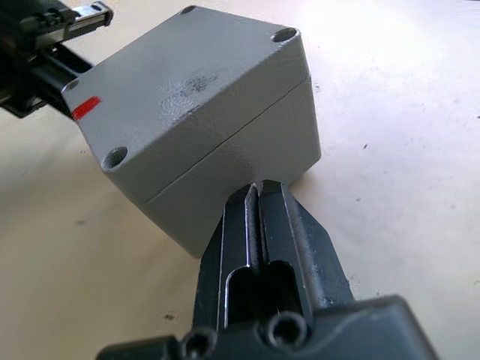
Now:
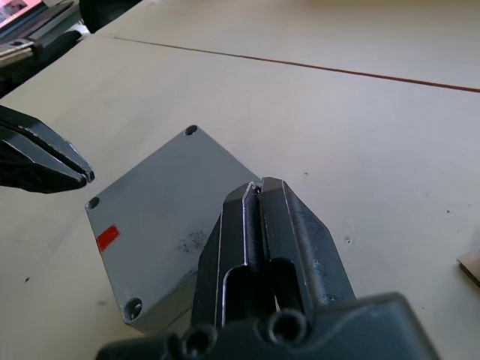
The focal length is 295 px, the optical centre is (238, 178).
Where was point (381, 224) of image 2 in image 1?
[435, 126]
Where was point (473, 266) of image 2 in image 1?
out of view
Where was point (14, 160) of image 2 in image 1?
out of view
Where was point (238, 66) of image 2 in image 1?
out of view
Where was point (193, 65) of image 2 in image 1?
out of view
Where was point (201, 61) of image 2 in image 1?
out of view
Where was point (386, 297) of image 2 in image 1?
on the gripper
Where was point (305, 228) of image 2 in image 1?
on the gripper
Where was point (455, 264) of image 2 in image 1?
out of view
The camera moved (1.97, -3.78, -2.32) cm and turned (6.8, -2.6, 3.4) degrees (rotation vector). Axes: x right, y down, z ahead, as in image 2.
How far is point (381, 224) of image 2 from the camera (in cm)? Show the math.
Match in image 1: (435, 126)
Lens distortion: small
With the camera's turn undone = (435, 126) rotated by (-6.8, 2.6, -3.4) degrees = (449, 148)
Parallax in y = 148 − 224 = -76 px
Pixels from centre = 148 − 178 = -30 px
Depth = (focal length × move down − pixels from centre × move ahead) / parallax = (295 × (-3.78) − (-30) × (-2.32)) / (-76) = (-1115.1 − 69.6) / (-76) = -1184.7 / (-76) = 15.6 cm
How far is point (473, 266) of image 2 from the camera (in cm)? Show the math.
Match in image 1: out of view, so can't triangulate
Depth ≈ 12.9 cm
